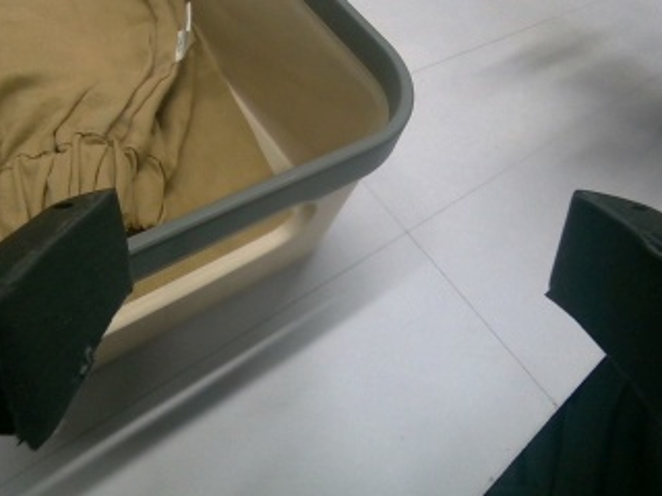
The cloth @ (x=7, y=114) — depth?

~0.160 meters

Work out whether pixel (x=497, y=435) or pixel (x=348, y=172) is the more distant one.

pixel (x=497, y=435)

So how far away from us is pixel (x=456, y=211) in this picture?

~0.251 meters

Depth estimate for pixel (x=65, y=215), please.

~0.071 meters

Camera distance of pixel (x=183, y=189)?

~0.199 meters

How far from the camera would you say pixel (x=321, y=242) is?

~0.218 meters

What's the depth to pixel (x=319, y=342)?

~0.192 meters

